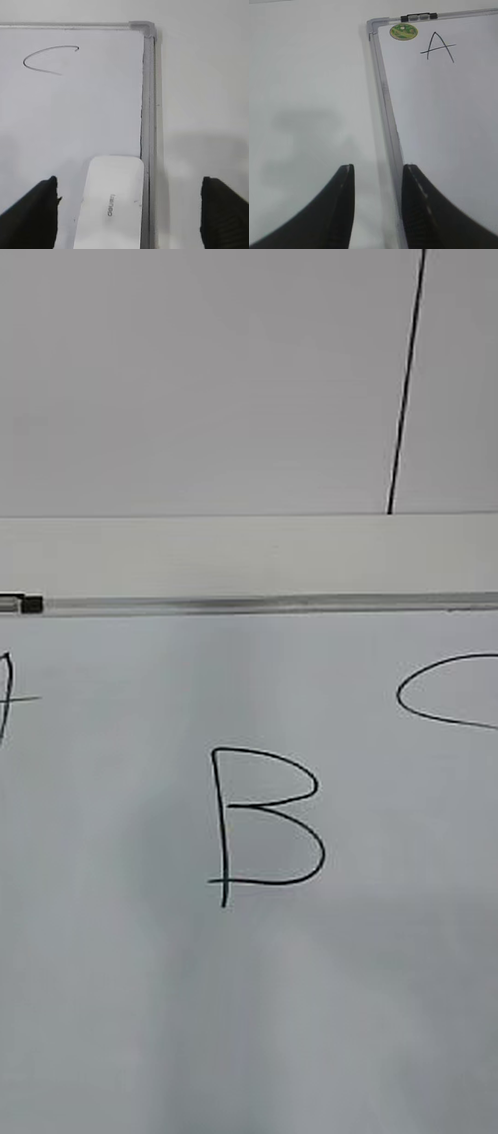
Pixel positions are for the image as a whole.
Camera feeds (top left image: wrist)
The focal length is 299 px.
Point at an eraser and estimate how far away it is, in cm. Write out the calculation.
Pixel: (108, 220)
Edge pixels: (78, 217), (141, 222)
Apparent size = sqrt((141 - 78)**2 + (222 - 217)**2) = 63 px
Physical size ~ 6.2 cm
Distance = focal length * physical size / apparent size = 299 * 6.2 / 63 = 29.4 cm
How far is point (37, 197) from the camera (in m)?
0.100
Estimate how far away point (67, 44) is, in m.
0.533
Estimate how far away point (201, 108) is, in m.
0.438
